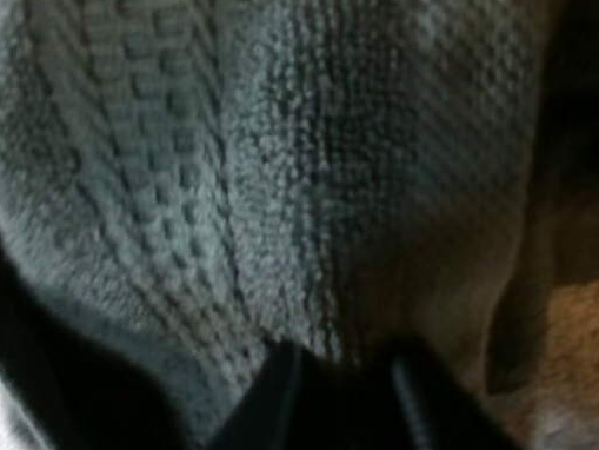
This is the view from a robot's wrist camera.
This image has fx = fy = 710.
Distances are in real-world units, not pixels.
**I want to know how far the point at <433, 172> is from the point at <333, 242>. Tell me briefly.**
Around 20 millimeters, point to point.

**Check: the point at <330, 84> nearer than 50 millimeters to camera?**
nope

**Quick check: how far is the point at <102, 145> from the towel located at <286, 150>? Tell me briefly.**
~37 millimeters

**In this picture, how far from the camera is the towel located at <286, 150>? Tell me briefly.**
Around 115 millimeters.

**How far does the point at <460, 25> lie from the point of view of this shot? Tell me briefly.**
Its depth is about 113 millimeters.

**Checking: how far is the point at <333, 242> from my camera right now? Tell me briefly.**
115 millimeters.

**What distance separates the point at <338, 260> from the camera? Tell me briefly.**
Its depth is about 115 millimeters.

